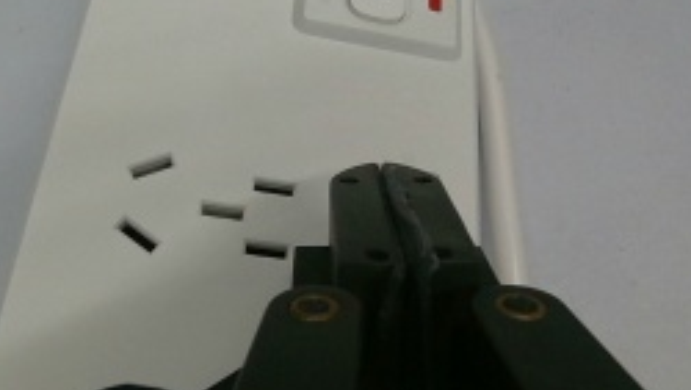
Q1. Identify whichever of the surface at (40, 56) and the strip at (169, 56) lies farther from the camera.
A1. the surface at (40, 56)

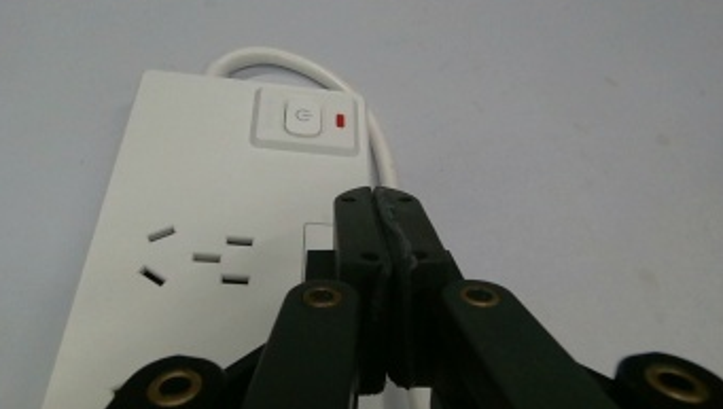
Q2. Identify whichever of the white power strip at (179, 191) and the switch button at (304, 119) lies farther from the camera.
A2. the switch button

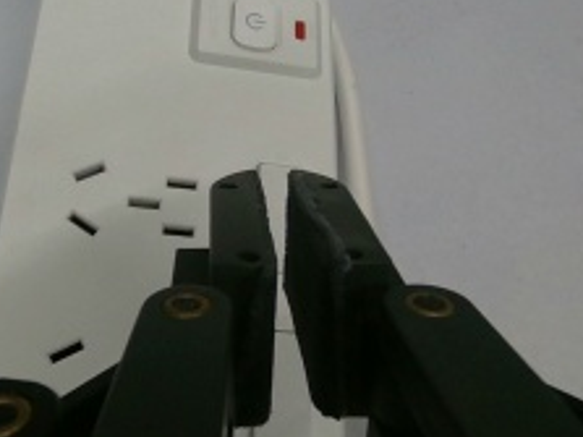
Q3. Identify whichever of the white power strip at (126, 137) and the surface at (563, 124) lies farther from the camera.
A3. the surface at (563, 124)

